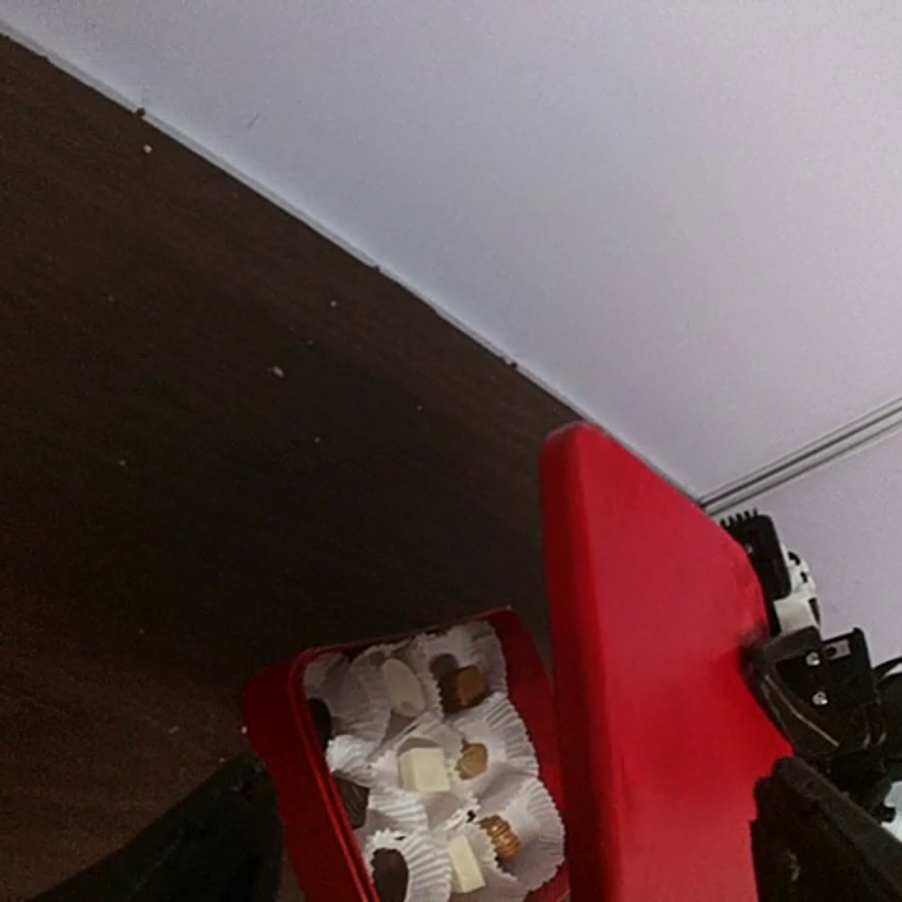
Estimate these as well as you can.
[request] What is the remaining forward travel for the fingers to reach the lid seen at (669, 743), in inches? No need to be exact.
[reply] 2
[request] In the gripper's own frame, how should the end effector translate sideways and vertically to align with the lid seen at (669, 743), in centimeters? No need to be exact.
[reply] right by 4; down by 5
